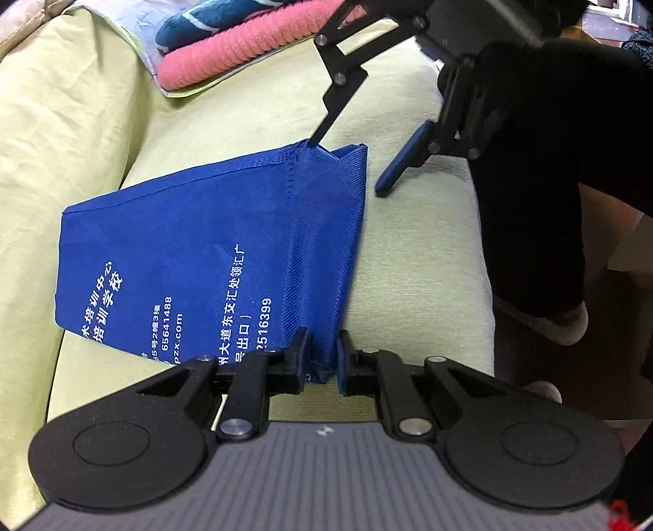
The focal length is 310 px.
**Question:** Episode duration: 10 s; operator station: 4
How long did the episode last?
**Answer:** 10 s

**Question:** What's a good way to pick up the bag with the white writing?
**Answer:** Pinch it gently by an edge or corner and lift slowly, since it's soft and floppy.

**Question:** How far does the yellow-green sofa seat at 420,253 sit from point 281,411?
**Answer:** about 125 millimetres

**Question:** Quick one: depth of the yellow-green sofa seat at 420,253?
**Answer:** about 173 millimetres

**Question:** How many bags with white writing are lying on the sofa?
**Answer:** Just one.

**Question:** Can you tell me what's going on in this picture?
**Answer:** A black gripper is reaching over a pale yellow-green sofa where a blue bag with white Chinese writing lies near some folded fabrics, with a person in dark trousers off to the right.

